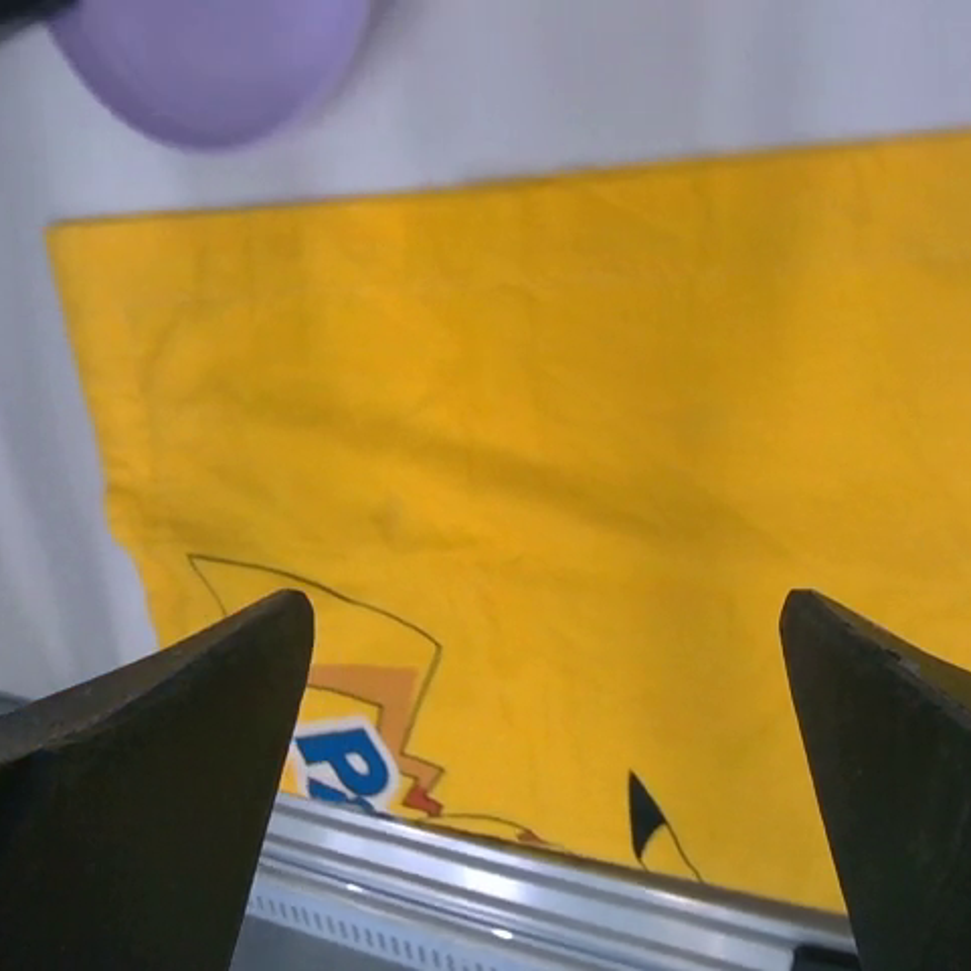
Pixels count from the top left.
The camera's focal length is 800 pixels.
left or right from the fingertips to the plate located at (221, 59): Left
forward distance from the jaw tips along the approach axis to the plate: 0.319 m
